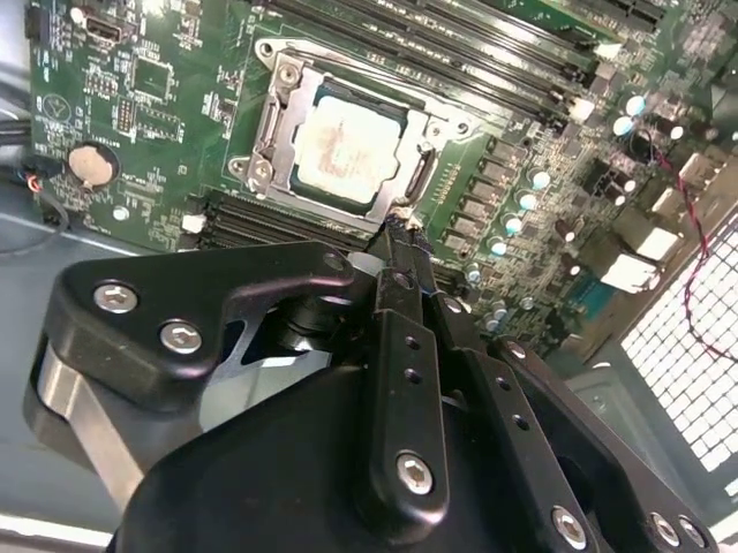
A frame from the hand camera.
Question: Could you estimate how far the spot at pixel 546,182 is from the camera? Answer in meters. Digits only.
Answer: 0.218

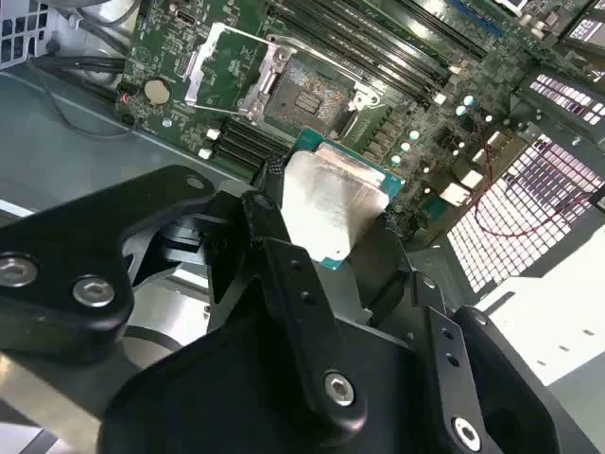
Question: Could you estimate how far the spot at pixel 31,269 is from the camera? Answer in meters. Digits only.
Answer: 0.060

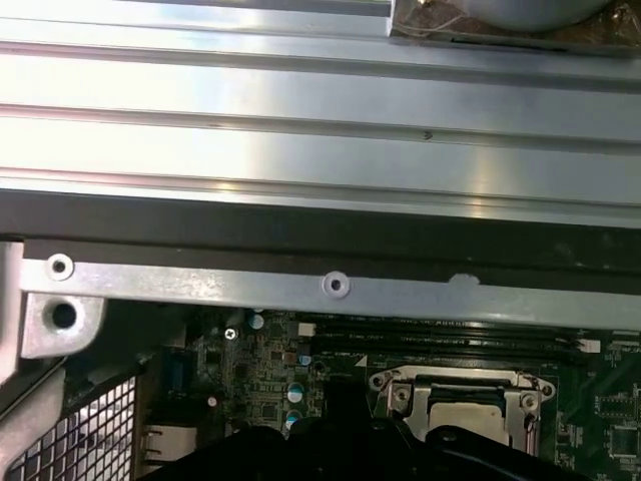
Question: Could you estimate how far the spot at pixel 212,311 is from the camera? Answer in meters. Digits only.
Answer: 0.218

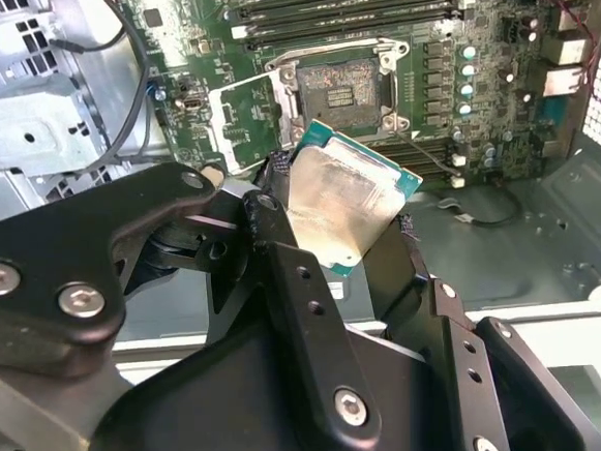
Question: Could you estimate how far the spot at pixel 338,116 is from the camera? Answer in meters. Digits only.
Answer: 0.313

